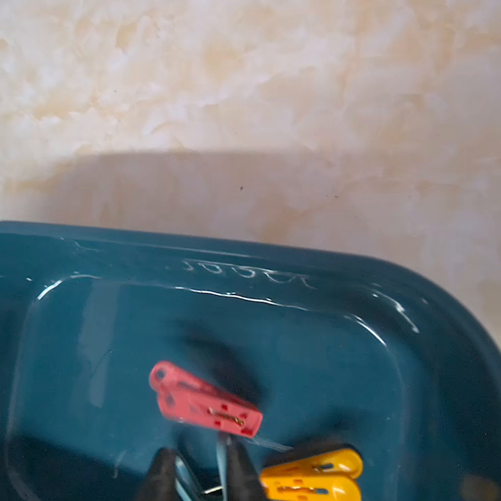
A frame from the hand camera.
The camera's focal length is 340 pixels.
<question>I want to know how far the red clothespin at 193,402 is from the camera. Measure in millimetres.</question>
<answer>169 millimetres</answer>
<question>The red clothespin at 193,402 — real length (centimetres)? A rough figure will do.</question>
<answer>6 centimetres</answer>
